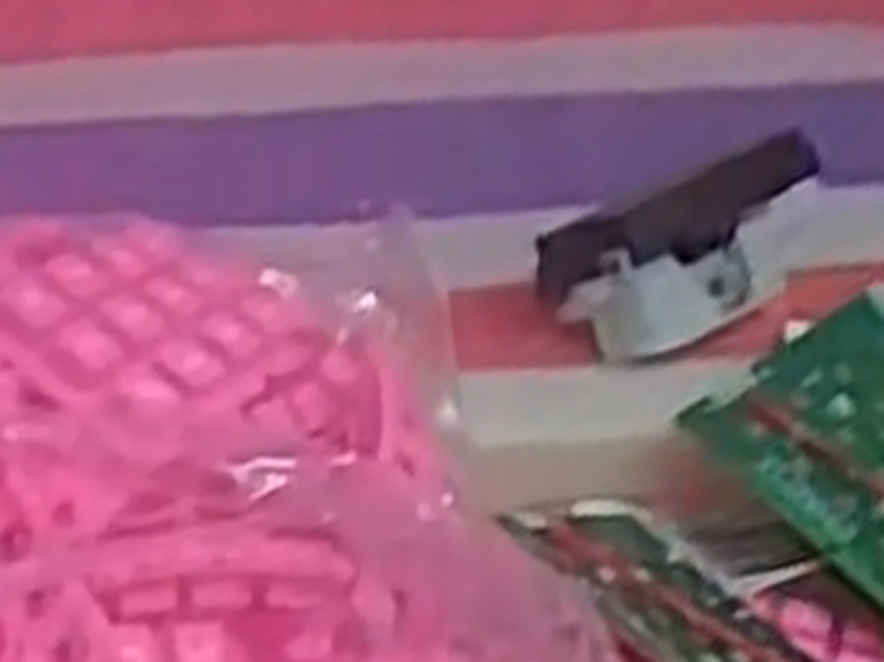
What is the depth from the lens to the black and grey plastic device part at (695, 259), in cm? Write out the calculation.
Opposite edges: (535, 295), (818, 175)
Actual span across the view ≈ 8.0 cm
Span in pixels = √((818 − 535)² + (295 − 175)²) = 307 px
Focal length ≈ 2090 px
Depth = focal length × actual span / span in pixels = 2090 × 8.0 / 307 = 54.5 cm
